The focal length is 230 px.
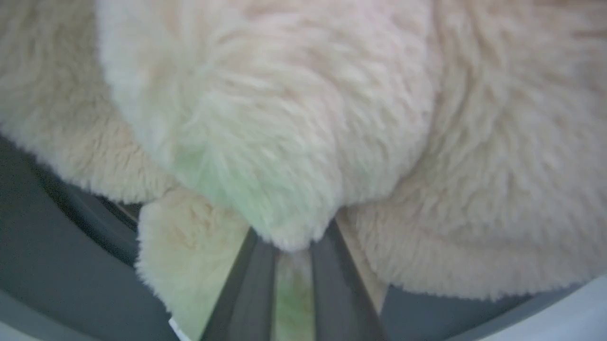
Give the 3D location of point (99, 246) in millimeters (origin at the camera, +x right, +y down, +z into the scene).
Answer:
(-120, 49, 135)

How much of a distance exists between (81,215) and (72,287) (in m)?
0.039

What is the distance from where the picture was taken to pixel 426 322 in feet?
0.540

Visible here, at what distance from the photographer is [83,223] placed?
0.130 meters

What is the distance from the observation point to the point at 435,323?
16.2cm

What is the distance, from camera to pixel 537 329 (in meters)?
0.154

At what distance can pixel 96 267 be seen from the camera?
0.129 metres

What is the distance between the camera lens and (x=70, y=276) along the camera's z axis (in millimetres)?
115

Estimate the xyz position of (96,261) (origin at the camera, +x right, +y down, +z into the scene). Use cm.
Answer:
(-11.8, 5.7, 13.1)

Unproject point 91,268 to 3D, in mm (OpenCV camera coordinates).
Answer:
(-118, 59, 126)

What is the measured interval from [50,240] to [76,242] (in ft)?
0.047

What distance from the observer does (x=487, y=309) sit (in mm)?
148

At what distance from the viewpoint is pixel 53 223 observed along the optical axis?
112mm

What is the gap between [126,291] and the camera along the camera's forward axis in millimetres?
140
